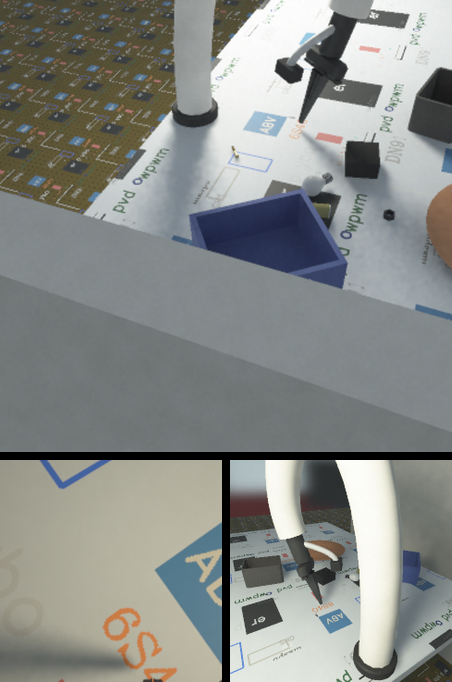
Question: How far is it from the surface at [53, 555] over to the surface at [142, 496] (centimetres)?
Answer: 5.7cm.

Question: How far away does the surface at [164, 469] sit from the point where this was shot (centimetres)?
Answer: 12.4cm.

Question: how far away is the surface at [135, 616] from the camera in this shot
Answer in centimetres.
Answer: 12.0cm.

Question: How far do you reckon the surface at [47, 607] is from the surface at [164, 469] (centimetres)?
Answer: 9.8cm.

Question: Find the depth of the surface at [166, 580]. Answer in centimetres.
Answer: 12.0cm.

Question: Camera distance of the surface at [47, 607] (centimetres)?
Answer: 12.5cm.

